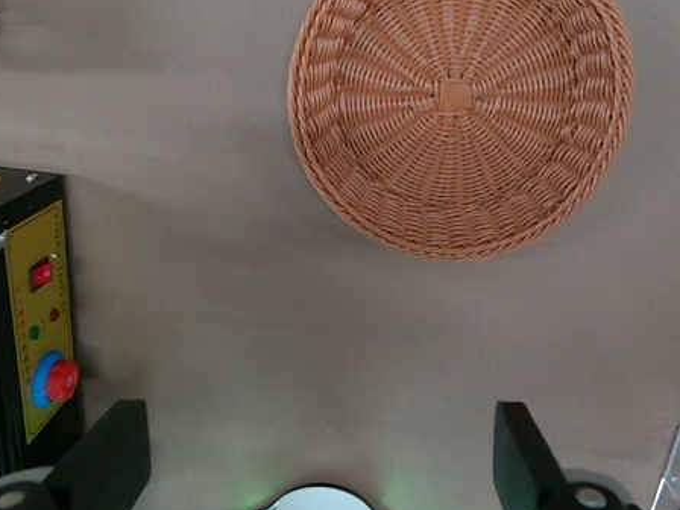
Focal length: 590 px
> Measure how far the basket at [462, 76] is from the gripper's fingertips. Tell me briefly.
About 16.9 in from the basket.
